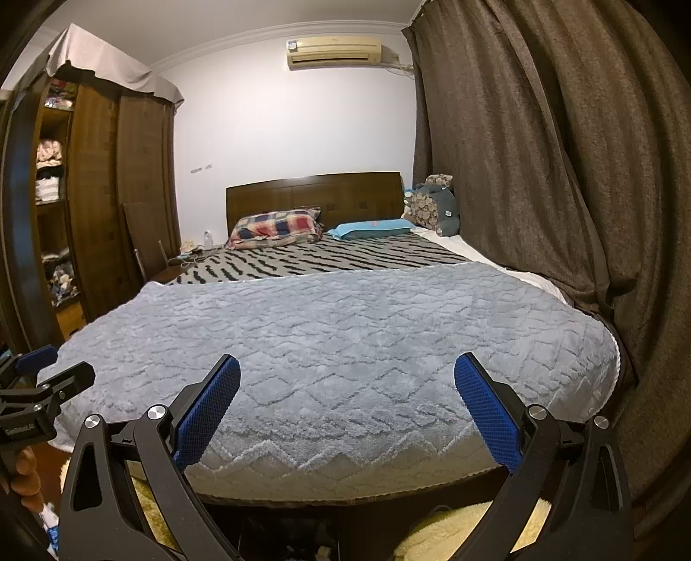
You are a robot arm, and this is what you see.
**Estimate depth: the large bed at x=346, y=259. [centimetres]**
Roughly 123.8 centimetres

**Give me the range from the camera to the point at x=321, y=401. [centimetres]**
Roughly 35.3 centimetres

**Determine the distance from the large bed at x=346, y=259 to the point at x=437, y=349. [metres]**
Roughly 0.837 metres

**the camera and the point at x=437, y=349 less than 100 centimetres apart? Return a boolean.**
True

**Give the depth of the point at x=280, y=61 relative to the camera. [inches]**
Roughly 67.4 inches

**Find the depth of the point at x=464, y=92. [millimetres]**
Roughly 1106 millimetres

